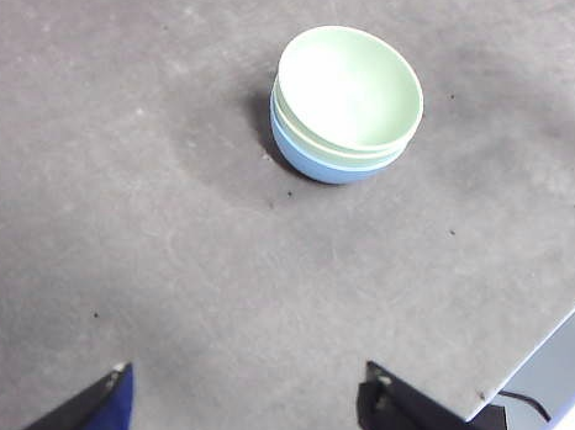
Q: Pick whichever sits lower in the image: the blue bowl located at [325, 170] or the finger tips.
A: the finger tips
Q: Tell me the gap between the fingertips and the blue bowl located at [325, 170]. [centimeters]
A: about 41.6 cm
